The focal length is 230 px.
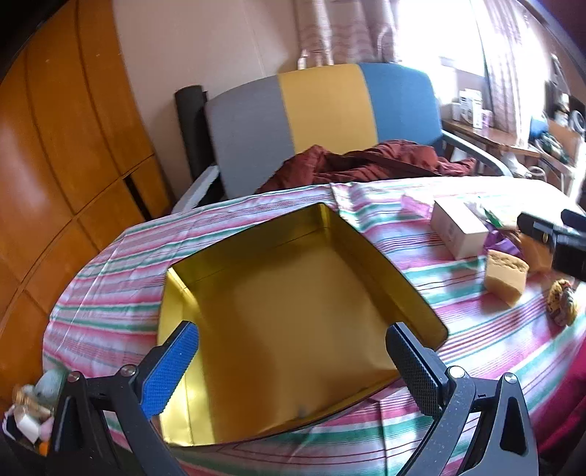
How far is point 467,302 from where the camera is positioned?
0.213m

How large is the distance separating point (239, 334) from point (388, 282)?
191 millimetres

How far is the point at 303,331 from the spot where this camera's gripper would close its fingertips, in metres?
0.131

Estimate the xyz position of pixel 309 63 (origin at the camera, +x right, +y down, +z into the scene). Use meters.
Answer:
(0.091, -0.996, 0.844)

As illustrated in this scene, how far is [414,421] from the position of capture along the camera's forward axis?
5.64 inches

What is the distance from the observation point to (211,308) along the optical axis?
0.306 m

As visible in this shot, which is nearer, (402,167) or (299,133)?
(402,167)

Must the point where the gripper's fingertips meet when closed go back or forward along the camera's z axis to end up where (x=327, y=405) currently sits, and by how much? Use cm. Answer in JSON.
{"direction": "forward", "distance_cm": 5.0}

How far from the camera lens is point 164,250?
1.555 ft

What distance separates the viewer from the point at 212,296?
0.325 m

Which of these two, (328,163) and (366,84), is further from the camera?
(366,84)

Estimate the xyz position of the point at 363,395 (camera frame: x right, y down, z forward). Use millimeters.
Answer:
(67, 130, 174)

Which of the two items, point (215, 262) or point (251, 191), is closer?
point (215, 262)

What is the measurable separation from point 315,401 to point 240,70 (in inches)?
54.20

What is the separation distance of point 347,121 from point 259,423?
103.7cm

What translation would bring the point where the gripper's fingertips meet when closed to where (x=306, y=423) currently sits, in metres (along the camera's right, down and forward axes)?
(0.011, 0.088, 0.002)

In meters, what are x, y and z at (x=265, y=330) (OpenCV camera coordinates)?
(-0.032, 0.090, 0.262)

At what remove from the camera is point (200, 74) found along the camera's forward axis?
0.875m

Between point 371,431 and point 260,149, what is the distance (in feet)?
3.394

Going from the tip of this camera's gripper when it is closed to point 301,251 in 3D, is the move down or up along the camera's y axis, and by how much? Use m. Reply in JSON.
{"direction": "up", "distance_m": 0.042}

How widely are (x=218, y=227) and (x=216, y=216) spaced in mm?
57

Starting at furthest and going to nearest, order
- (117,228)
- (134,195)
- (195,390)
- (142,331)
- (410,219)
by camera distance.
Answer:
(134,195) > (117,228) > (410,219) > (142,331) > (195,390)

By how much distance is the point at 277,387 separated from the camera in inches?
8.09

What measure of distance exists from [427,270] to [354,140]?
2.662 ft

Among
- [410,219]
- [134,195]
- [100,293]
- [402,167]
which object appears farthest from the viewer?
[134,195]

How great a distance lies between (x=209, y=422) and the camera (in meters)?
0.182

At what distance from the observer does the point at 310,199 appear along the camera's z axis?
47.3 cm
